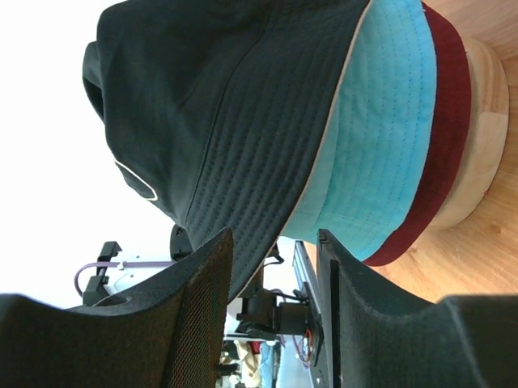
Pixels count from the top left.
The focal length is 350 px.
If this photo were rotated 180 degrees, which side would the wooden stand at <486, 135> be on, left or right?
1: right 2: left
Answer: 2
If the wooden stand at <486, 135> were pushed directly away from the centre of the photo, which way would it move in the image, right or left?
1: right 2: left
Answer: 1
